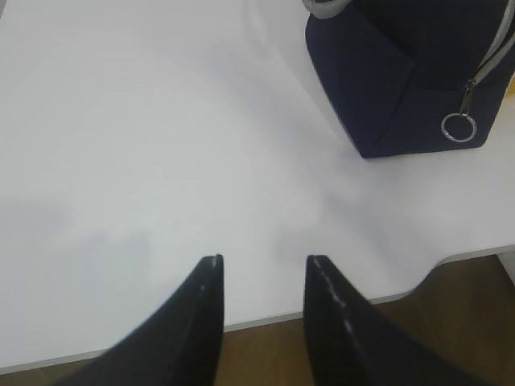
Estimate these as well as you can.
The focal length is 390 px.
Q: Which vertical direction in image space decreases the gripper's distance from the bag located at (415, 74)?
A: up
Q: Does the zipper located at (497, 52) fall outside a 30 cm radius around the gripper's fingertips? (yes/no)
A: no
Q: Gripper needs clearance from the bag located at (415, 74). Right or left?
A: left
Q: Would a 14 cm forward shift leave the gripper's fingertips beyond the bag located at (415, 74)? (yes/no)
A: no
